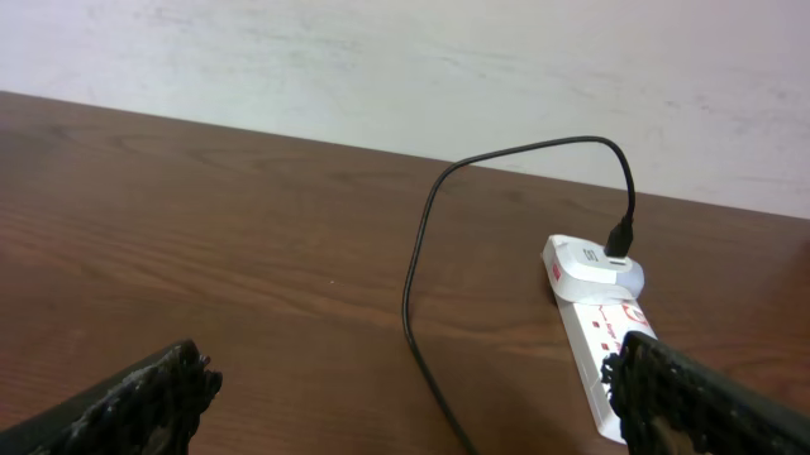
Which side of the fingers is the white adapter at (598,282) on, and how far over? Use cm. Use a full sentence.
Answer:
Centering the tool tip on the white adapter at (598,282) calls for a sideways translation of 15.7 cm to the right.
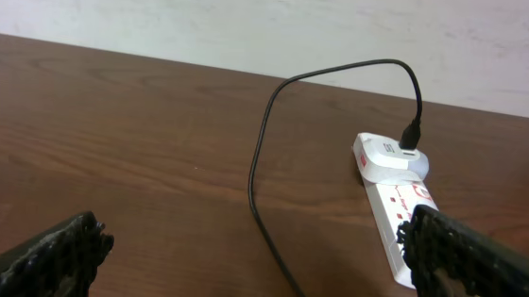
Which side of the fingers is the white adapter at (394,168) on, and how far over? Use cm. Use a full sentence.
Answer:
Centering the tool tip on the white adapter at (394,168) calls for a sideways translation of 15.7 cm to the right.
